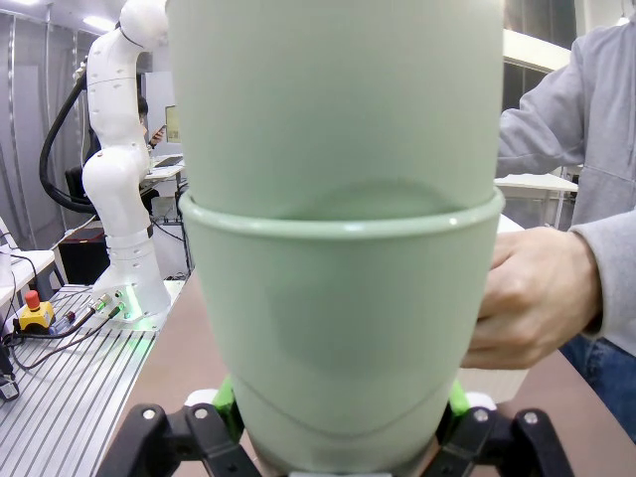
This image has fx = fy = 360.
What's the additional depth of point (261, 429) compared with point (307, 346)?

2.1 cm

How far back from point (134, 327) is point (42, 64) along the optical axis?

216.5 cm

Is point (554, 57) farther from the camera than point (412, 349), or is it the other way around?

point (554, 57)

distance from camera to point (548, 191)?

179.5 cm

